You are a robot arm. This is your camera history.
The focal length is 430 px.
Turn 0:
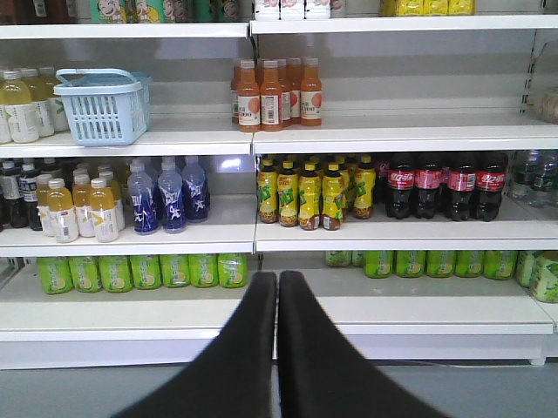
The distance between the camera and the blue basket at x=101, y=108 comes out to 108 centimetres.
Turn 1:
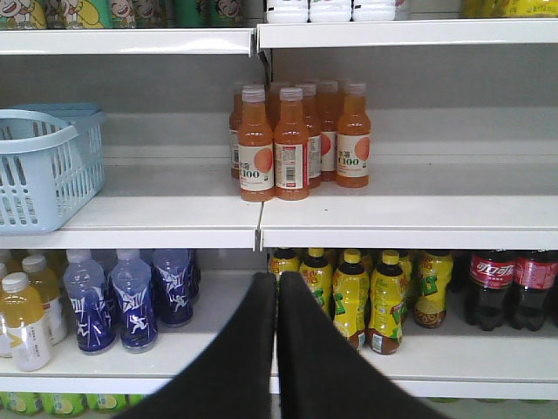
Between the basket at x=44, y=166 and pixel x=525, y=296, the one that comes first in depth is the basket at x=44, y=166.
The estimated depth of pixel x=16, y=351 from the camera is 79 centimetres.
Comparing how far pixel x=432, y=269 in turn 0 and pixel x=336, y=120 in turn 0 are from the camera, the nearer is pixel x=336, y=120 in turn 0.
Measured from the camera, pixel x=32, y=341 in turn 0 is 130 centimetres away.
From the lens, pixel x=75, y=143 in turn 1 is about 71 centimetres away.
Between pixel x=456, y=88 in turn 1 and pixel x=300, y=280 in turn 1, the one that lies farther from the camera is pixel x=456, y=88 in turn 1.
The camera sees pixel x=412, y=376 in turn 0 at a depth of 132 centimetres.
